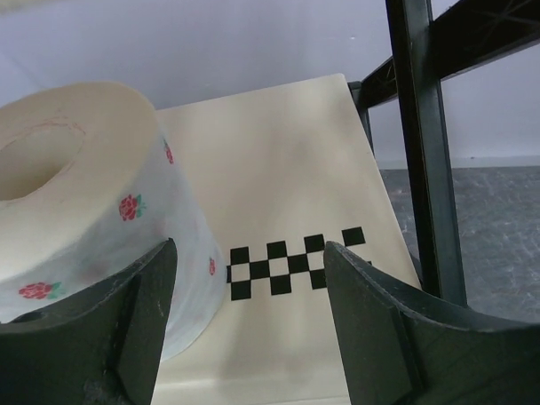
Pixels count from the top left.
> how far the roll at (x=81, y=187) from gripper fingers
Approximately 7.0 centimetres.
